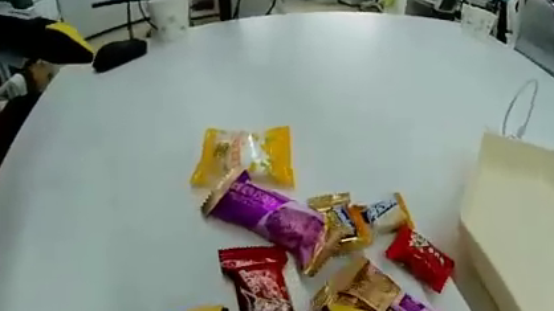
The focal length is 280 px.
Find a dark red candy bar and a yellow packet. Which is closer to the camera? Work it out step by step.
Dark red candy bar: pixel (411, 250), depth ≈ 14.3 cm
Yellow packet: pixel (264, 154), depth ≈ 19.5 cm
Comparison: 14.3 < 19.5
Closer to the camera: dark red candy bar
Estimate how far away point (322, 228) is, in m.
0.154
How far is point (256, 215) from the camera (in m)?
0.161
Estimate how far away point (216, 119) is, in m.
0.254
